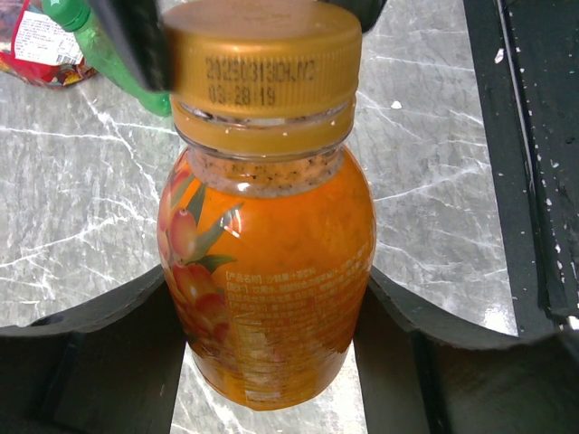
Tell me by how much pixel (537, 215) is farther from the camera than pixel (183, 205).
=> 21.4 cm
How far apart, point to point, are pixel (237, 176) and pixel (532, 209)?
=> 31.4 cm
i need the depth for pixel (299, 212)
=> 7.6 cm
